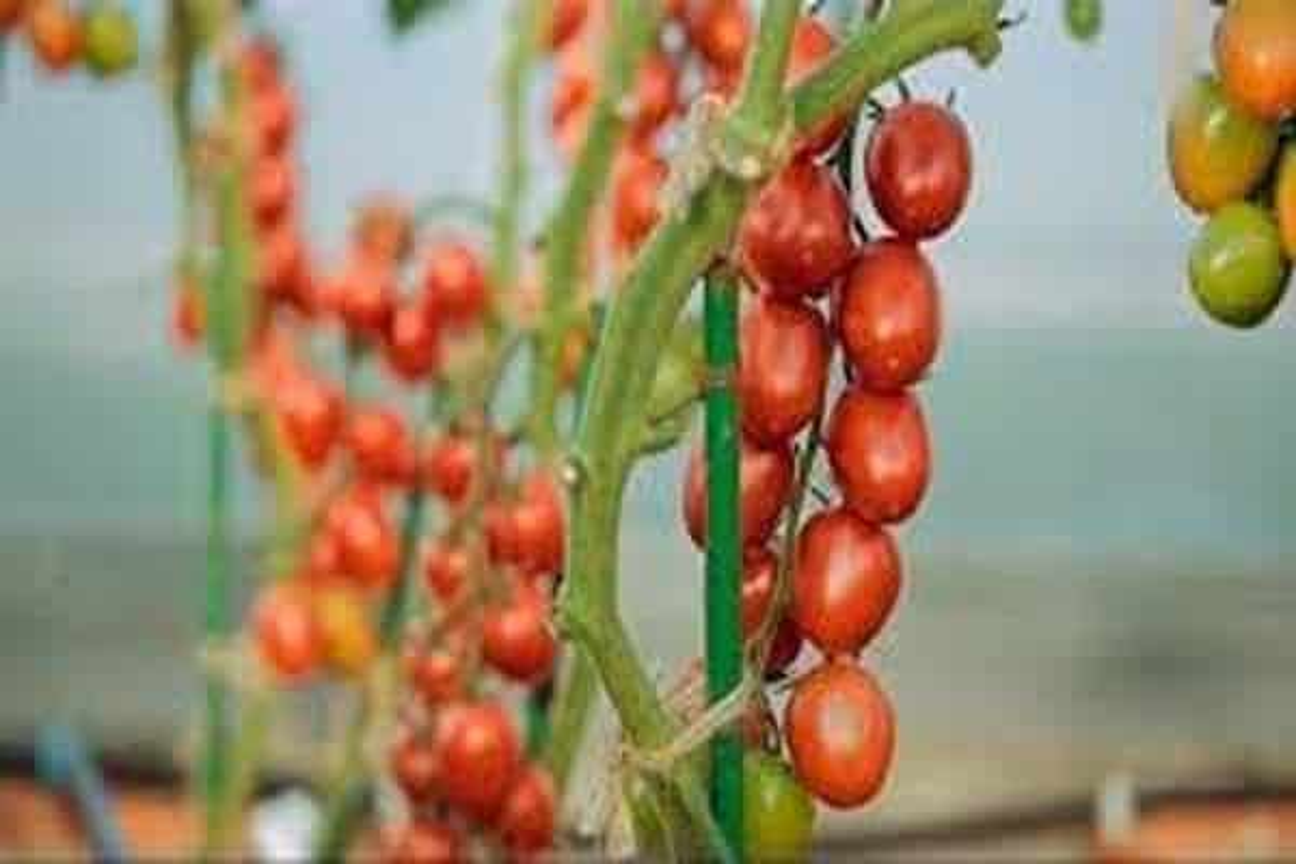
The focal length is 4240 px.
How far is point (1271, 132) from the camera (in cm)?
111.1
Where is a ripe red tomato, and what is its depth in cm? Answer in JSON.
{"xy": [888, 316], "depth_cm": 113.4}
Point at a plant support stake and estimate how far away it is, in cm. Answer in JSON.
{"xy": [722, 547], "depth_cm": 114.4}
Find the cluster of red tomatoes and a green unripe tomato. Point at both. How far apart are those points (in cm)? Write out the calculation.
Cluster of red tomatoes: pixel (858, 424), depth: about 114.9 cm
Green unripe tomato: pixel (1217, 147), depth: about 111.3 cm
Difference in the image plane: about 11.7 cm
Depth difference = 114.9 - 111.3 = 3.6 cm
Straight-line distance = sqrt(difference in the image plane^2 + depth difference^2) = sqrt(11.7^2 + 3.6^2) = 12.2 cm
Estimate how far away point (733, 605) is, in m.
1.152
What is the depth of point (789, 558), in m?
1.161
